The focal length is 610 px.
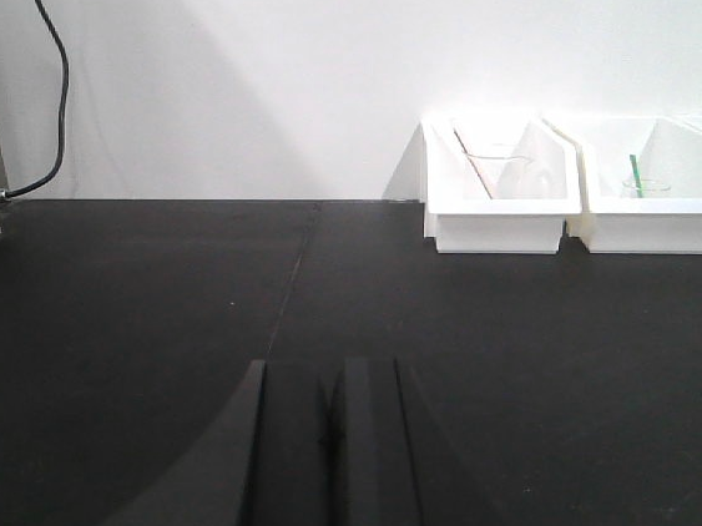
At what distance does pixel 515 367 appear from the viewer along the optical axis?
1.558ft

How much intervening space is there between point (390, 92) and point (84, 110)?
1.422ft

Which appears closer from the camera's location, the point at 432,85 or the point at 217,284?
the point at 217,284

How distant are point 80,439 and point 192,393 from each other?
7.9 cm

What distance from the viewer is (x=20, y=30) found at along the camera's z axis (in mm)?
820

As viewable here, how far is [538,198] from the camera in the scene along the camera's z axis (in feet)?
2.25

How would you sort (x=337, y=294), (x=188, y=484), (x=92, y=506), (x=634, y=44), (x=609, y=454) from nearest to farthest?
(x=188, y=484)
(x=92, y=506)
(x=609, y=454)
(x=337, y=294)
(x=634, y=44)

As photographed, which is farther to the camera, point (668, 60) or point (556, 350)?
point (668, 60)

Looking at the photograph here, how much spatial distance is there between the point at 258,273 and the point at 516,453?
34.3cm

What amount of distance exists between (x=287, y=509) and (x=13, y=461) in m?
0.38

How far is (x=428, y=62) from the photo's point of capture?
0.81m

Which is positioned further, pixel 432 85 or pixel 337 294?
pixel 432 85

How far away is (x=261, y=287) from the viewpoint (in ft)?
2.02

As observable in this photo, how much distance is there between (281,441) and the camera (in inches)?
3.60

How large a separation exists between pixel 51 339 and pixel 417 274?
347 millimetres

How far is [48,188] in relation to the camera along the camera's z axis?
0.90 metres

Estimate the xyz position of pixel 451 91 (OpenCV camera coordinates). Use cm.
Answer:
(13.5, -23.0, 82.3)

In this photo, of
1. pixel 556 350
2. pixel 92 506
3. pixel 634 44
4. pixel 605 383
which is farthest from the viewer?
pixel 634 44

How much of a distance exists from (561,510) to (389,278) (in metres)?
0.32

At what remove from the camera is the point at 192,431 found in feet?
1.33

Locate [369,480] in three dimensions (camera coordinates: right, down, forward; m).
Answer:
(0.002, 0.028, 0.081)

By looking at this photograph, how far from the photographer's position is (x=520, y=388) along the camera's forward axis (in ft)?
1.48

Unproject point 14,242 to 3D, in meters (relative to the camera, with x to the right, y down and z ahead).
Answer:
(-0.413, -0.025, 0.745)
